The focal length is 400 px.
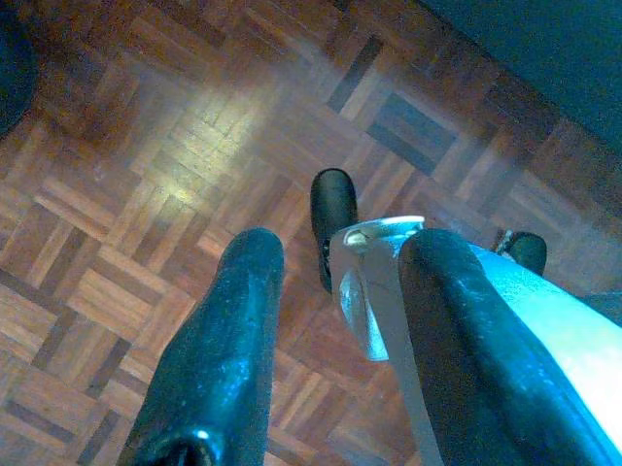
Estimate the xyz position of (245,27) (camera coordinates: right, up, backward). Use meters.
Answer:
(-0.102, 0.309, -0.581)

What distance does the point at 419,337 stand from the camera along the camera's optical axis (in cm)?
9.0

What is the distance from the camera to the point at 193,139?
1.982 feet

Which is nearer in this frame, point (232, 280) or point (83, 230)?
point (232, 280)

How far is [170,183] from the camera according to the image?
0.614 metres

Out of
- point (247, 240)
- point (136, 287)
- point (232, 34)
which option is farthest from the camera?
point (136, 287)

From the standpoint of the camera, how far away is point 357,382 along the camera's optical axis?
0.681 meters

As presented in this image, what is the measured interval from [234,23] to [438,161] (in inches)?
14.91

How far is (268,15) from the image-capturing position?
0.579 metres

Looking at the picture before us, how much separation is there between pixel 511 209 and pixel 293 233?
364 millimetres

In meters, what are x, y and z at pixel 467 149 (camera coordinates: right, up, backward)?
(0.248, 0.135, -0.623)

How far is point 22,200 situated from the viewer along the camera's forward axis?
24.07 inches

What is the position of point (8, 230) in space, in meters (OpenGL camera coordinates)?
(-0.486, 0.004, -0.617)

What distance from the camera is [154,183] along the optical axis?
2.012ft

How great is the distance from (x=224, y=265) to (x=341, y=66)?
22.84 inches

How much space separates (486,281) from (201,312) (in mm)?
52

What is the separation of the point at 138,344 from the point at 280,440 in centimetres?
30.0

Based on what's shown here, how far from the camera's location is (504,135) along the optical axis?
62.2 cm

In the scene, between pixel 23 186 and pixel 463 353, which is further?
pixel 23 186

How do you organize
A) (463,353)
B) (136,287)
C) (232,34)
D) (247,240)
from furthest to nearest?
(136,287) → (232,34) → (247,240) → (463,353)

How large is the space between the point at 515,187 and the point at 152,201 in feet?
1.933

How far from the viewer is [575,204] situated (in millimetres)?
647
